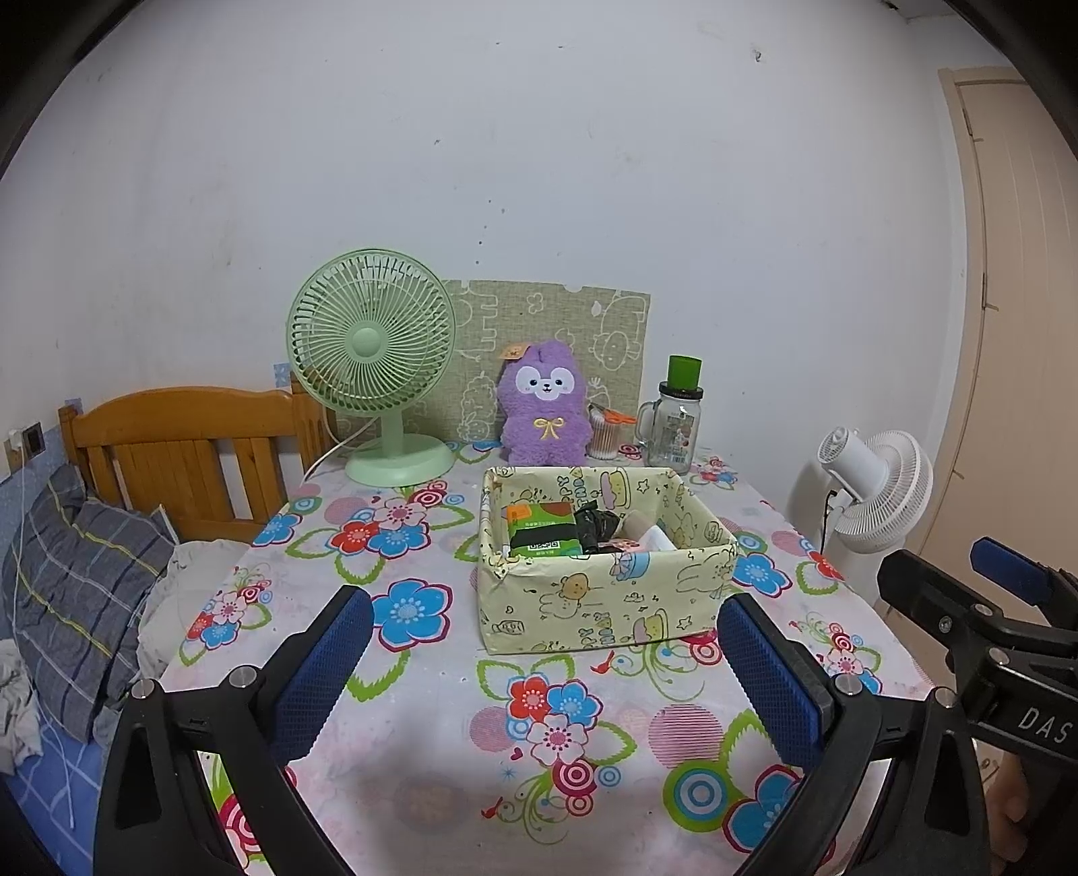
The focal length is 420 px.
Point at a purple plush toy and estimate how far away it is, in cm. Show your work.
Pixel: (540, 387)
Endpoints: (504, 409), (584, 400)
Apparent size = √((584 − 504)² + (409 − 400)²) = 81 px
Actual size ≈ 12.6 cm
Depth = focal length × actual size / apparent size = 420 × 12.6 / 81 = 65.3 cm
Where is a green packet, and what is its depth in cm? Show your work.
Pixel: (540, 527)
Endpoints: (508, 530), (576, 528)
Apparent size = √((576 − 508)² + (530 − 528)²) = 68 px
Actual size ≈ 5.3 cm
Depth = focal length × actual size / apparent size = 420 × 5.3 / 68 = 32.7 cm
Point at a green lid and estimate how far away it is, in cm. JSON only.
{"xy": [682, 372], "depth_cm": 60.2}
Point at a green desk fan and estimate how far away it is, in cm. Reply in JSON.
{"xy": [372, 327], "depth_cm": 43.4}
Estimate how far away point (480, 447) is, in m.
0.718
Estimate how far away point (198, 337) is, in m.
0.587
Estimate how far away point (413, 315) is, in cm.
44.8
